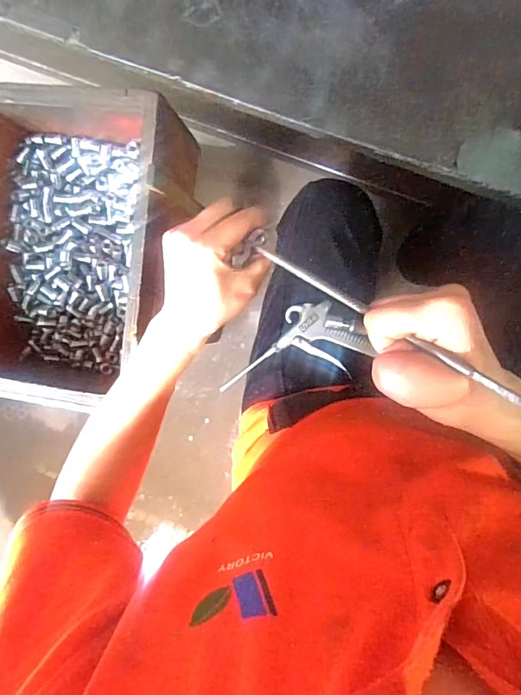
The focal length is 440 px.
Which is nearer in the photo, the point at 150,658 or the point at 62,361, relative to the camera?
the point at 150,658

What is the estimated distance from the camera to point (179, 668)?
0.629 ft

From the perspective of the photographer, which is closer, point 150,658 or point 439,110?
point 150,658

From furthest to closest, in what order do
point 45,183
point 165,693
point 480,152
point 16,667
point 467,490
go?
point 45,183
point 480,152
point 467,490
point 16,667
point 165,693

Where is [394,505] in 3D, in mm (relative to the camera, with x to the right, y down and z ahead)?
(83, 98, 271)

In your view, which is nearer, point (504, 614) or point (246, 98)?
point (504, 614)

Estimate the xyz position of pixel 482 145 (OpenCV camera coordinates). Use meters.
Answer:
(0.189, -0.172, 0.376)

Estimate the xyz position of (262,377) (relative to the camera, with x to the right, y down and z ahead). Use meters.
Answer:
(0.003, 0.038, 0.554)

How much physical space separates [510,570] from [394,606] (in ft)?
0.20

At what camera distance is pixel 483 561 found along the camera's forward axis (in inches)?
8.39

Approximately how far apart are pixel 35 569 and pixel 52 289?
413mm

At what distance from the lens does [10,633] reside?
0.23 meters

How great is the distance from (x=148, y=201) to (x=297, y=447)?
0.998 ft

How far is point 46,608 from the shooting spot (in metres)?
0.25

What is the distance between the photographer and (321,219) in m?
0.57

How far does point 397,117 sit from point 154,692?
43.7cm

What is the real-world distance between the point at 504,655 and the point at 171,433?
0.98 metres

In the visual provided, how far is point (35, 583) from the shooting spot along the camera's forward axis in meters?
0.27

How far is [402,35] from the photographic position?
1.241ft

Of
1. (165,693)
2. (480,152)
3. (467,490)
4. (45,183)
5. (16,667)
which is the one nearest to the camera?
(165,693)

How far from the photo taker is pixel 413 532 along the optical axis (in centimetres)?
23.9

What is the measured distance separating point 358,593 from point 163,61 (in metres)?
0.46

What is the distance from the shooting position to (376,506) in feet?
0.90
